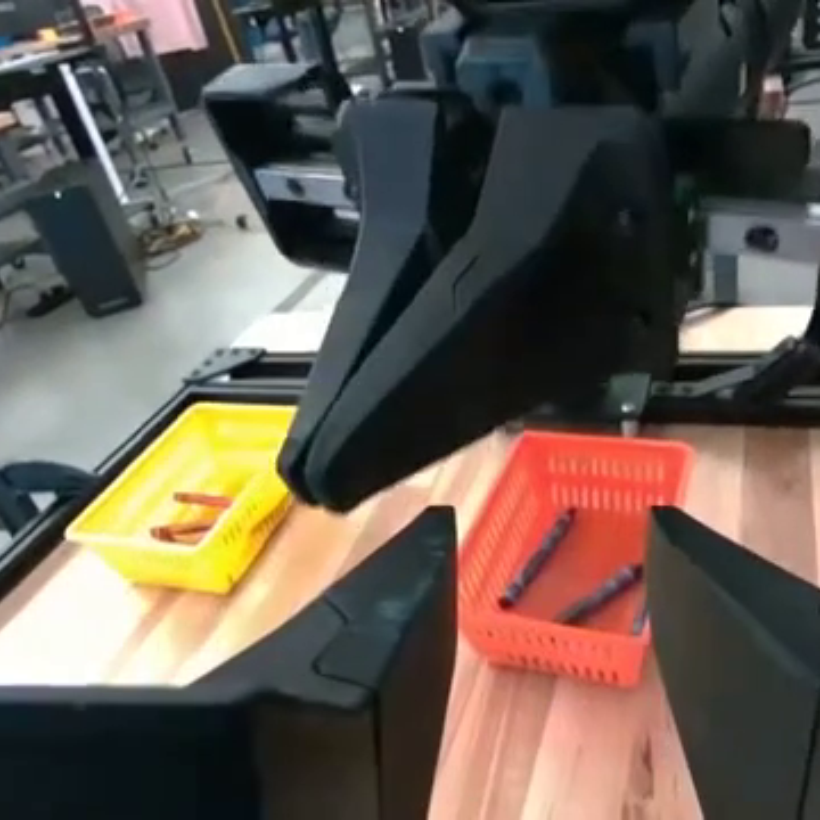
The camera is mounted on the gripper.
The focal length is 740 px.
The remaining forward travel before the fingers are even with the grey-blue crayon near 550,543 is 31 cm.
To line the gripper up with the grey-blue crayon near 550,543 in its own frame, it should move 2 cm right and 18 cm down.
